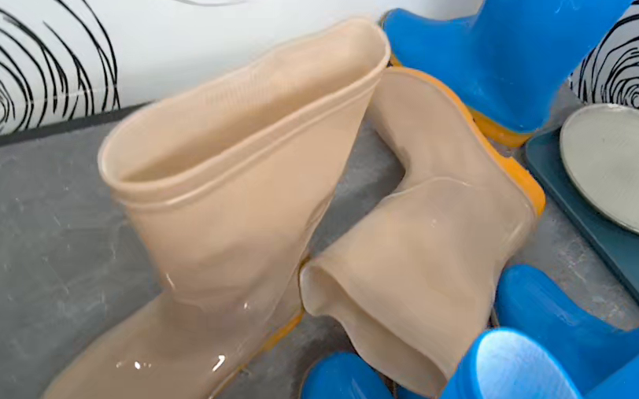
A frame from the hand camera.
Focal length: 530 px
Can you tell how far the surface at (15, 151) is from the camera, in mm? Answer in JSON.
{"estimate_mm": 562}

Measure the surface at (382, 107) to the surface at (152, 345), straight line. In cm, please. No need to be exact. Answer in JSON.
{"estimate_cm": 35}

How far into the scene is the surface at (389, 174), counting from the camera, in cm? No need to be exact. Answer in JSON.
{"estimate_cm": 62}

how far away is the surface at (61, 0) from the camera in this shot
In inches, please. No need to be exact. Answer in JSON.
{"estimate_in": 21}

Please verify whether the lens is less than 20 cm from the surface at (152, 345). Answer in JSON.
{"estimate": false}

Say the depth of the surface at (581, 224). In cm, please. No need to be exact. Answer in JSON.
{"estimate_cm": 60}

